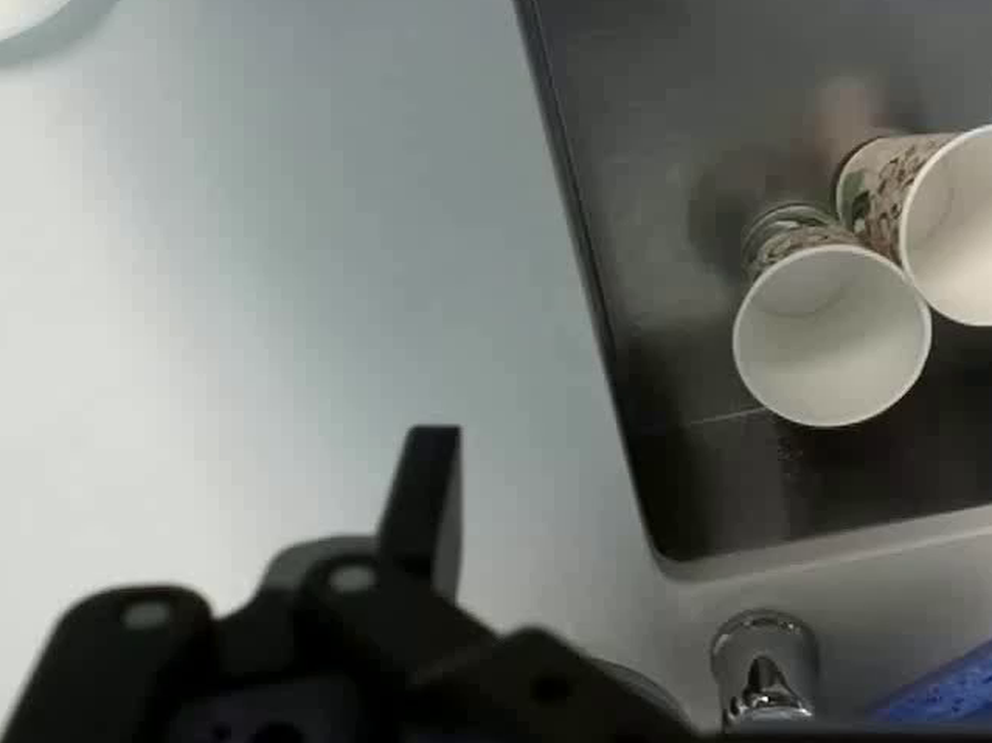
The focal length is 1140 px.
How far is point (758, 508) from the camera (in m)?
0.55
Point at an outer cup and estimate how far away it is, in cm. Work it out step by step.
Pixel: (834, 328)
Edge pixels: (750, 277), (905, 391)
Apparent span = √((905 − 750)² + (391 − 277)²) = 192 px
Physical span ≈ 9.0 cm
Distance = focal length × physical span / apparent span = 1140 × 9.0 / 192 = 53.4 cm
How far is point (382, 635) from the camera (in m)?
0.11
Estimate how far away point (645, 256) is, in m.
0.62
